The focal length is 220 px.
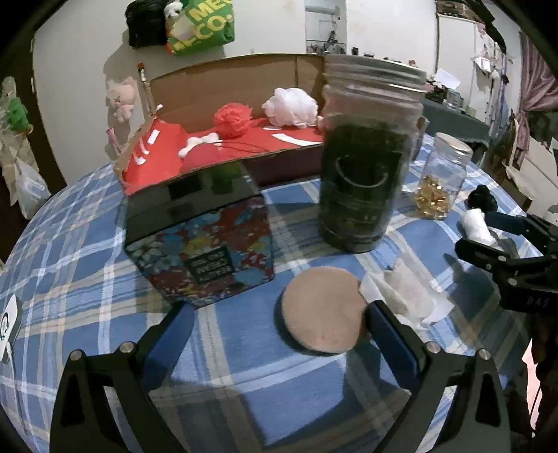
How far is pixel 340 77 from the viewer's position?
0.249ft

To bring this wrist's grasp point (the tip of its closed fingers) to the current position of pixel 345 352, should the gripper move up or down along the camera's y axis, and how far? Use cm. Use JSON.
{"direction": "down", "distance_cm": 2.5}

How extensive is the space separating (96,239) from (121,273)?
8.0 centimetres

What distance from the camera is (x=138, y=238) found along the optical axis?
0.076 meters

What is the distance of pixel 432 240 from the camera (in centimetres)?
15.2

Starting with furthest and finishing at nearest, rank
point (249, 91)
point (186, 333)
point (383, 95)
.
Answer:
point (249, 91)
point (186, 333)
point (383, 95)

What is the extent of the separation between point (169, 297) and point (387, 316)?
114 millimetres

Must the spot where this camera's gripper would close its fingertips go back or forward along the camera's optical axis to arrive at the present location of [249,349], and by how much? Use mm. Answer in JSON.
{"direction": "back", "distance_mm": 25}

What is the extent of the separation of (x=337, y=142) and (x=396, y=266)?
0.280 feet

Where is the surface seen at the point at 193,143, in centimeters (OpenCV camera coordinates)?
(-12.2, -13.9, 26.3)

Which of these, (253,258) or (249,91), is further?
(249,91)

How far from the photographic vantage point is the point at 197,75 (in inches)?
10.92

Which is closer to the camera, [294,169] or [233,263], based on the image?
[233,263]

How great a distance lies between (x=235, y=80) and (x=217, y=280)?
1.244 feet

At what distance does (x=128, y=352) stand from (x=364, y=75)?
0.149 metres

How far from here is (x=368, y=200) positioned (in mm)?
115

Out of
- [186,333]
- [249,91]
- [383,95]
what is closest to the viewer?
[383,95]

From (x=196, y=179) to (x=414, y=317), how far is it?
0.139m

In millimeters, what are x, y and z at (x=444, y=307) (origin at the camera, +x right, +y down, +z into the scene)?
(109, 43, 105)

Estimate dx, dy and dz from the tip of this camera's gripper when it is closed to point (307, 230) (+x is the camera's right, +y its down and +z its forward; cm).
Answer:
(2.2, -4.4, 3.5)

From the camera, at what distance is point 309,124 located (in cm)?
32.9

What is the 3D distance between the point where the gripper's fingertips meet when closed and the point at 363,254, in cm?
6.9

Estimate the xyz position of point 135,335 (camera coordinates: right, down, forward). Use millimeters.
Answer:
(-94, 61, 107)

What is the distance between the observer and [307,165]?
0.648ft

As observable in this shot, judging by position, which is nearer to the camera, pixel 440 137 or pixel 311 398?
pixel 311 398

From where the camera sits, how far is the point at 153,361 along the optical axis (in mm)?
62

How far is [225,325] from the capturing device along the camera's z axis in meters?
0.116
